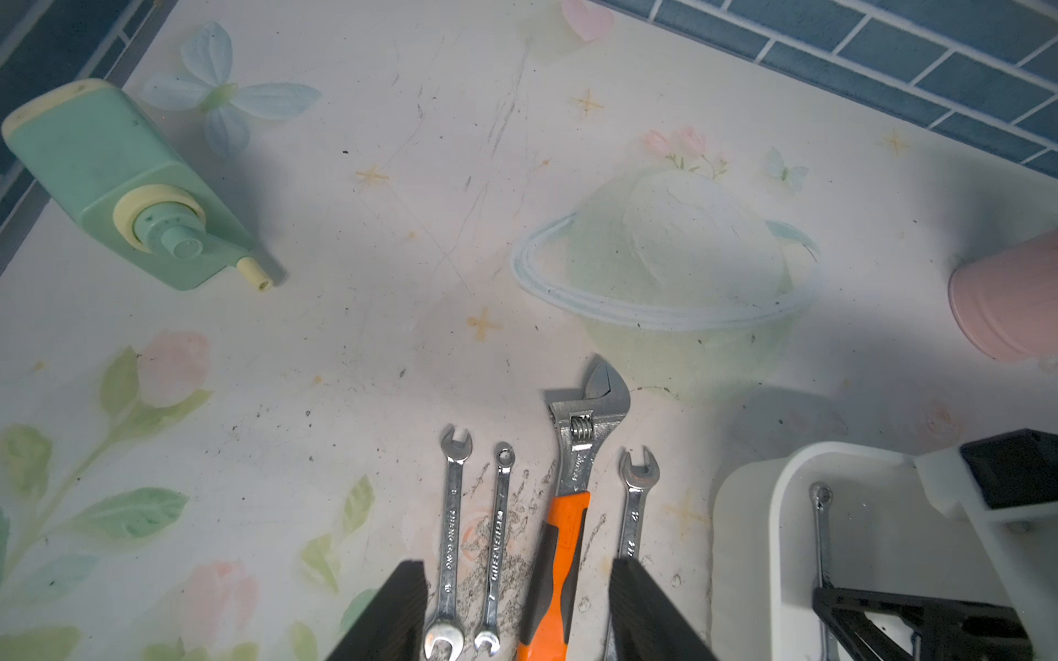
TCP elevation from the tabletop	14.7 centimeters
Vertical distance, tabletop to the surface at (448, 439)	0.0 centimeters
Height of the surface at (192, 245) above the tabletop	5.6 centimeters
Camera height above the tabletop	25.1 centimeters
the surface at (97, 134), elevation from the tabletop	8.1 centimeters
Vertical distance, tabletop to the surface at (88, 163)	7.9 centimeters
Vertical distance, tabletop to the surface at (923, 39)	4.5 centimeters
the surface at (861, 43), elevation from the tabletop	2.7 centimeters
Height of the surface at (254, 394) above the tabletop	0.0 centimeters
